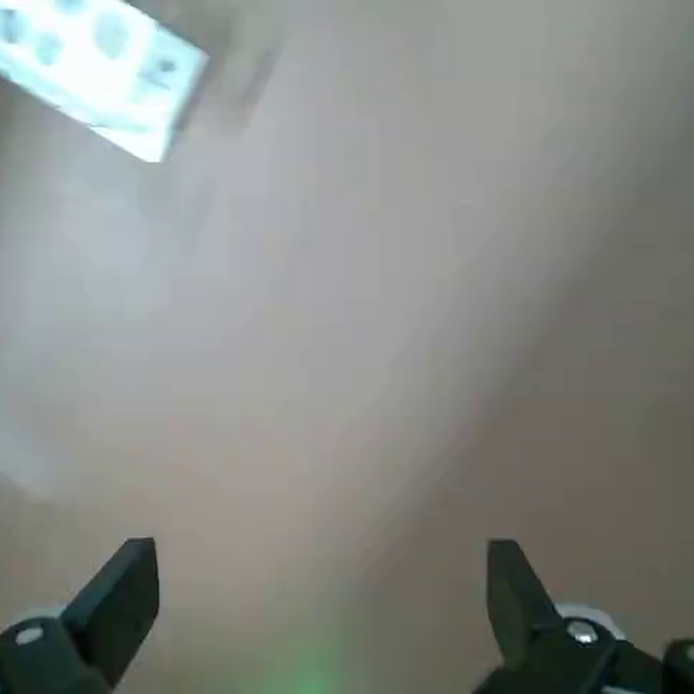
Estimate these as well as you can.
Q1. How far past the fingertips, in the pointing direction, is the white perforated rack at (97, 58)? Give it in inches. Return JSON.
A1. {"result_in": 9.9}

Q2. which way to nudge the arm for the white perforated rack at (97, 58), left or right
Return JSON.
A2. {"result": "left"}

